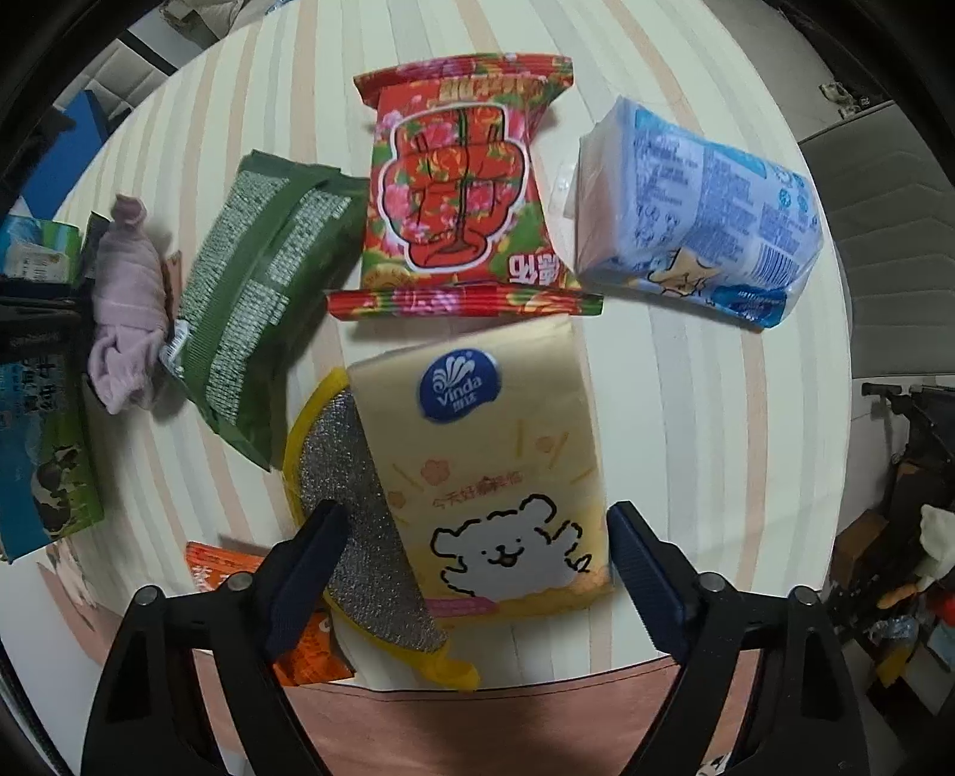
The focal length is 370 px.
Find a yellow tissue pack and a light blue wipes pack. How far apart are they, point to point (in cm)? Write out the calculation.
Yellow tissue pack: pixel (478, 427), depth: about 9.2 cm
Light blue wipes pack: pixel (678, 213), depth: about 8.4 cm
Gap in the image plane: about 8.3 cm
Depth gap = 9.2 - 8.4 = 0.8 cm
Distance = sqrt(gap in the image plane^2 + depth gap^2) = sqrt(8.3^2 + 0.8^2) = 8.3 cm
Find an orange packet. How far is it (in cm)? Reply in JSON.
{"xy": [316, 661], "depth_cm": 13.4}
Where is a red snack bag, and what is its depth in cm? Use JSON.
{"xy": [455, 213], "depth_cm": 9.9}
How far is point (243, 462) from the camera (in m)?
0.15
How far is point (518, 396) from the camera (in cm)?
9.0
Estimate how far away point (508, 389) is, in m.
0.09
